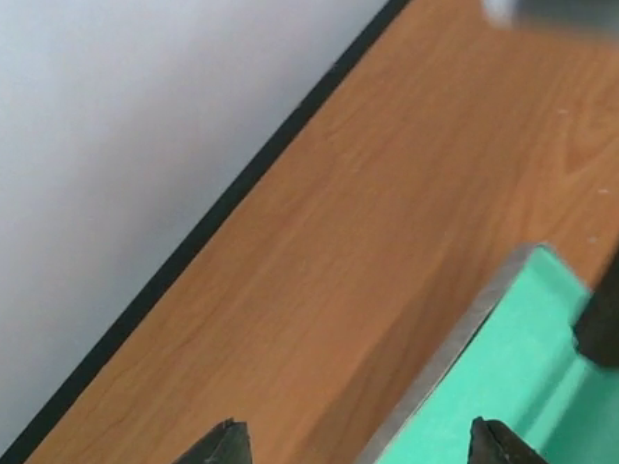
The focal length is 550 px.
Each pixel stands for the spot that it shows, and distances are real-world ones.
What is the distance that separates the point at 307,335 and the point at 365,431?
0.230 ft

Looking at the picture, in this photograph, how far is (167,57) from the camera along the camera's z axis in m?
0.359

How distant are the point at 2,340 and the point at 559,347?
330 millimetres

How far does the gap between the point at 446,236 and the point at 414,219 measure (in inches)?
0.98

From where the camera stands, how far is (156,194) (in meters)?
0.397

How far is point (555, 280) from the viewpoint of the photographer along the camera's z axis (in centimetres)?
26.5

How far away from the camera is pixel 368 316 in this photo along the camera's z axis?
1.084 feet

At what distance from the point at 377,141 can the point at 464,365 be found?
0.197m

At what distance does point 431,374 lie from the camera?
0.832 ft

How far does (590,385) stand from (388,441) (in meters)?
0.110

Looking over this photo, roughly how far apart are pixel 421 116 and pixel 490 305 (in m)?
0.185

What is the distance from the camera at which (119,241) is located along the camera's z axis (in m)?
0.389

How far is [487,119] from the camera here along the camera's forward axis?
37.8 centimetres

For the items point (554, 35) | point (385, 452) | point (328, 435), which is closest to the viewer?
point (385, 452)

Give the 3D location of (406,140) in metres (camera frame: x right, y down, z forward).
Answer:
(0.070, -0.066, 0.391)

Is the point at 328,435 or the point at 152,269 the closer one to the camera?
the point at 328,435

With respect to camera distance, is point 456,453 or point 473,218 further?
point 473,218

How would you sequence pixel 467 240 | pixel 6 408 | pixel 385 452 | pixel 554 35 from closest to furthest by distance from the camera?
pixel 385 452 → pixel 467 240 → pixel 6 408 → pixel 554 35

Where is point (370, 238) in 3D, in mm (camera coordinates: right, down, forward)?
(40, 5, 359)

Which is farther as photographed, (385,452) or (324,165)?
(324,165)

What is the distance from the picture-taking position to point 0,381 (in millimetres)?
361

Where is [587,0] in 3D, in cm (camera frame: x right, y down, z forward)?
(4.5, -3.8, 8.6)

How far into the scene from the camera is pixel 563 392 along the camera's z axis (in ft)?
0.870
